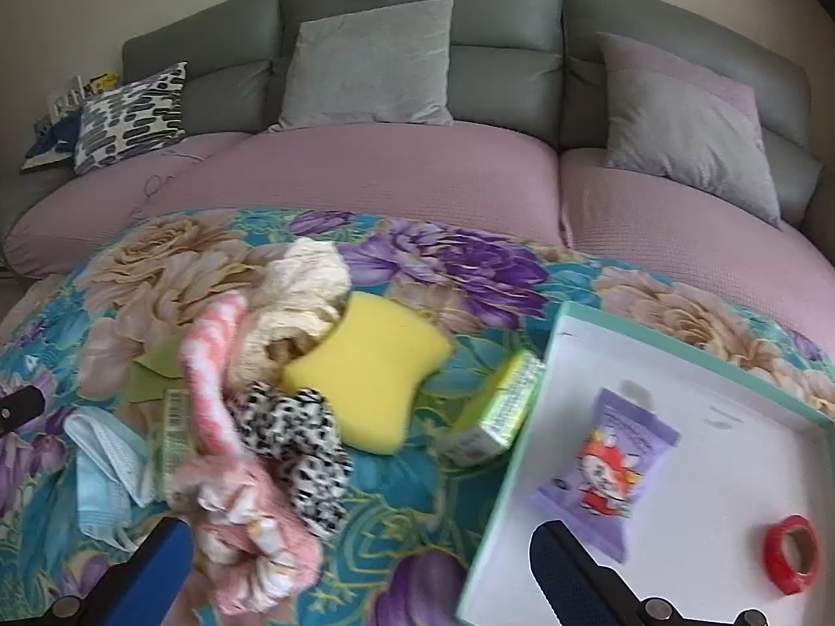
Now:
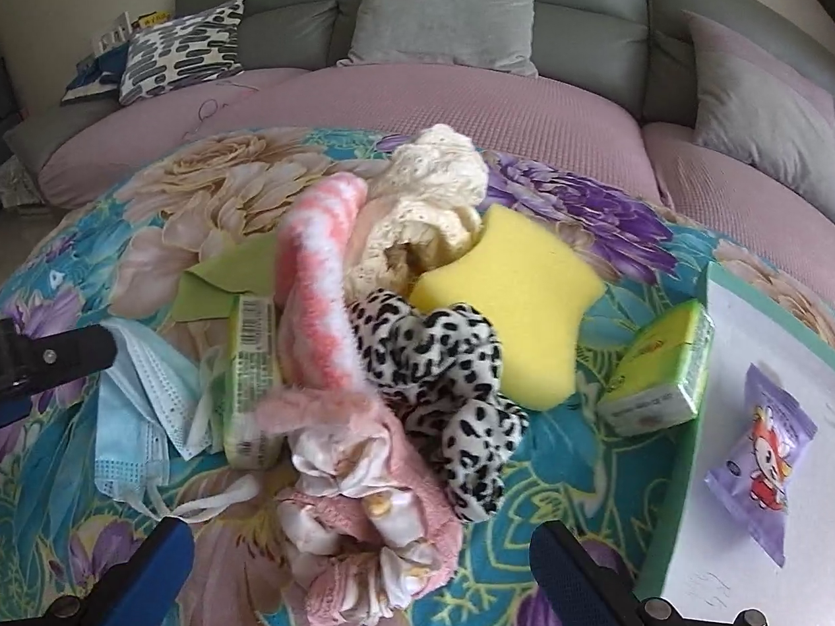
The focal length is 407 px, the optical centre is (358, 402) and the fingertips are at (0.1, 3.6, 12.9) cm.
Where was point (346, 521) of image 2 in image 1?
[238, 540]
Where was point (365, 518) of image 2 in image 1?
[247, 537]
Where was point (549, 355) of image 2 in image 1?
[384, 413]
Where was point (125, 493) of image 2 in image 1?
[101, 533]
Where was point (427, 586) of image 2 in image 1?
[300, 584]
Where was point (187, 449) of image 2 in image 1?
[141, 500]
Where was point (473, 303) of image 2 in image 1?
[315, 386]
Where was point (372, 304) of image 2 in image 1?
[244, 396]
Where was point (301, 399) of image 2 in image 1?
[201, 463]
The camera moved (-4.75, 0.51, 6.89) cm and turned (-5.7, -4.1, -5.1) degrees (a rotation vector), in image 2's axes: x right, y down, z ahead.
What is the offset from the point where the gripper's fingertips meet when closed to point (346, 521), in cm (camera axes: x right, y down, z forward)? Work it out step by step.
In image 1: (238, 540)
Lens distortion: too large to triangulate
Depth ~ 13.3 cm
Right of the camera = (x - centre x) * depth / focal length = (346 - 358) * 13.3 / 407 = -0.4 cm
Down from the camera = (y - centre y) * depth / focal length = (521 - 402) * 13.3 / 407 = 3.9 cm
From the fingertips = (right, down, depth) - fingertips = (-0.4, 3.9, 13.3) - (0.1, 3.6, 12.9) = (-0.5, 0.3, 0.4) cm
Between the fingers? yes
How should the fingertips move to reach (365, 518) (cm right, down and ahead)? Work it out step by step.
In image 1: (247, 537)
Lens distortion: too large to triangulate
Depth ~ 13.2 cm
Right of the camera = (x - centre x) * depth / focal length = (365 - 358) * 13.2 / 407 = 0.2 cm
Down from the camera = (y - centre y) * depth / focal length = (518 - 402) * 13.2 / 407 = 3.8 cm
From the fingertips = (right, down, depth) - fingertips = (0.2, 3.8, 13.2) - (0.1, 3.6, 12.9) = (0.1, 0.2, 0.3) cm
Between the fingers? yes
